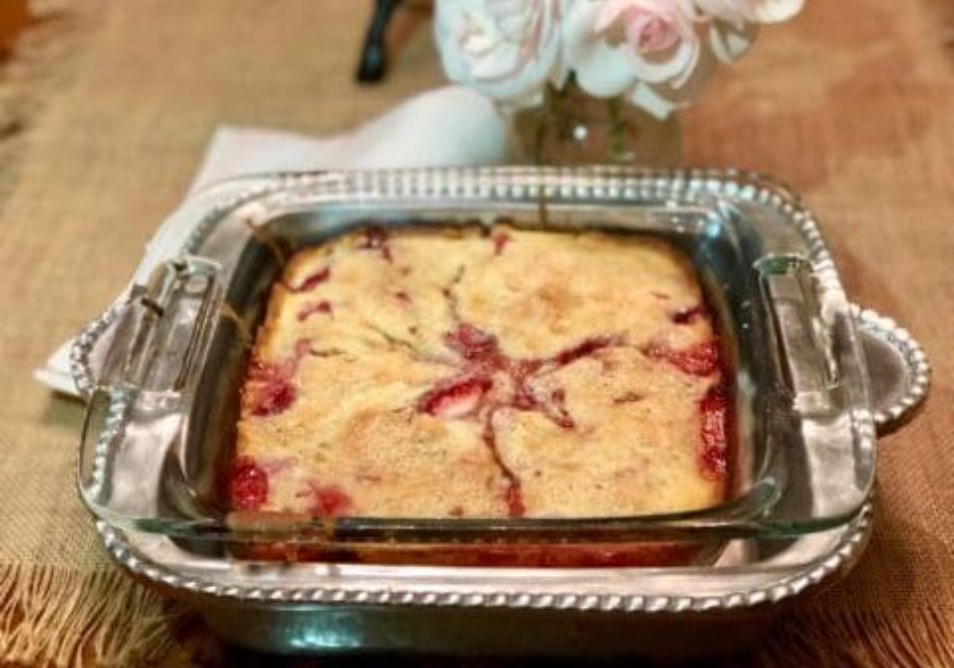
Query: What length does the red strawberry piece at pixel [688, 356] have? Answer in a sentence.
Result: In the real world, the longest dimension of the red strawberry piece at pixel [688, 356] is about 2.9 cm.
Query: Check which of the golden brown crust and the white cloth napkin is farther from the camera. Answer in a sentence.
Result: In this photo, of the golden brown crust and the white cloth napkin, the more distant one is the white cloth napkin.
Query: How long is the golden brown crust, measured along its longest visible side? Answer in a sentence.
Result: Taking its longest dimension, the golden brown crust measures about 18.6 cm.
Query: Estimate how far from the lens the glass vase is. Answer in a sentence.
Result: Seen from the camera, the glass vase lies at a depth of 85.0 cm.
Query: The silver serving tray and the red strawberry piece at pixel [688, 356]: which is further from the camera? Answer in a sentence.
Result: Looking at the silver serving tray and the red strawberry piece at pixel [688, 356], the one further back is the red strawberry piece.
